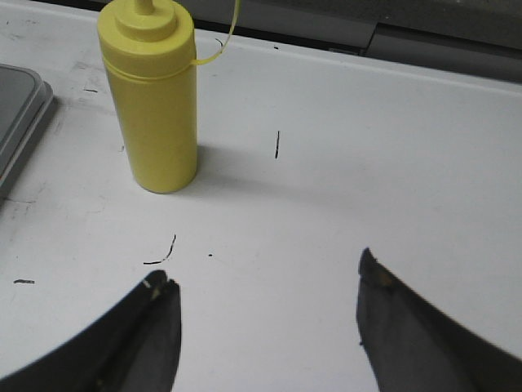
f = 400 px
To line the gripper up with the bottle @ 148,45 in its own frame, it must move 0.065 meters up.
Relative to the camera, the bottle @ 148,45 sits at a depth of 0.248 meters.
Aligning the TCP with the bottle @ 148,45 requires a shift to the left.
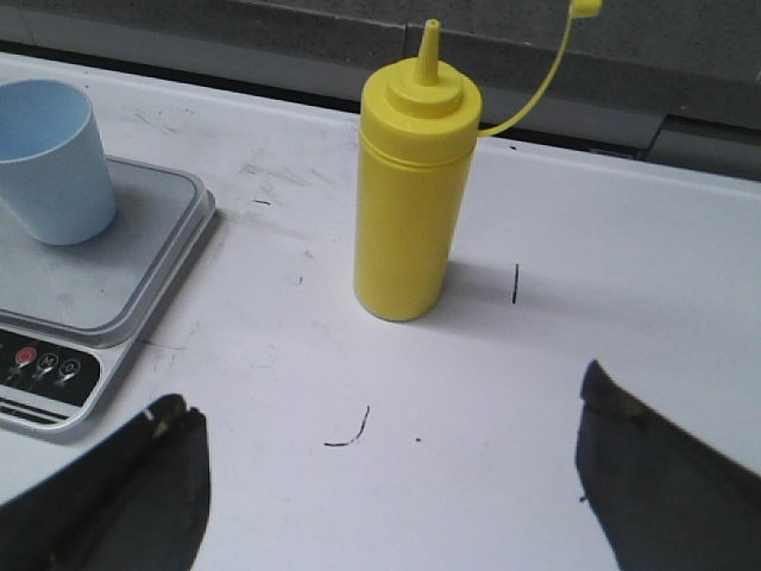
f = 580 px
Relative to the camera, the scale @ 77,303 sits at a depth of 0.361 meters.
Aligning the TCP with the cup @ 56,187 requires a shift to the left.
